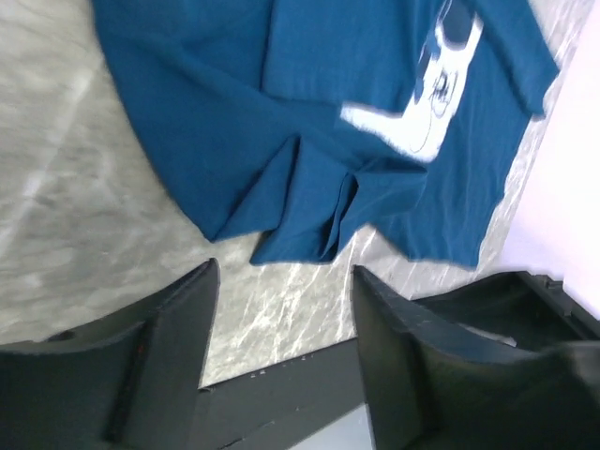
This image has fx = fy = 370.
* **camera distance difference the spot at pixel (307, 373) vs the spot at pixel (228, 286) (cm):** 10.8
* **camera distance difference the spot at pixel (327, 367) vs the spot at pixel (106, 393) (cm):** 33.9
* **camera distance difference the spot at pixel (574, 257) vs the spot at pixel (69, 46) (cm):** 51.8
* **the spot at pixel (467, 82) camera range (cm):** 40.8
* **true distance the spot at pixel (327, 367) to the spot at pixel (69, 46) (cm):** 36.3
